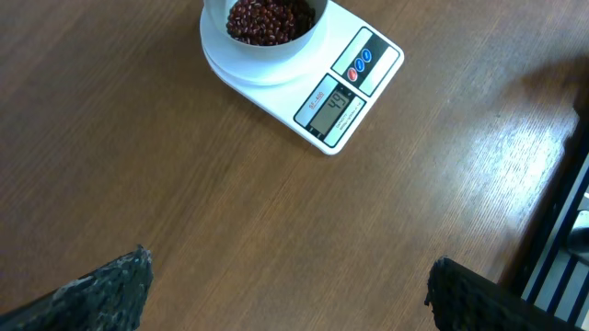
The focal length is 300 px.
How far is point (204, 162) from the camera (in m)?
0.338
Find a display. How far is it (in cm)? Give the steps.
Position in the image: (329, 111)
Edges: (316, 130), (343, 94)
Span in the image = sqrt((343 - 316)^2 + (130 - 94)^2) = 45 px
True span: about 5.0 cm
Depth = focal length * true span / span in the image = 300 * 5.0 / 45 = 33.3 cm
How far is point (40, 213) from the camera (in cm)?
32.9
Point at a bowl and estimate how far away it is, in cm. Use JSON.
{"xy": [295, 46], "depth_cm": 28.4}
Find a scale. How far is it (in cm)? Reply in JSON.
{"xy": [317, 88], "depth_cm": 33.0}
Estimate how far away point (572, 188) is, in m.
0.314
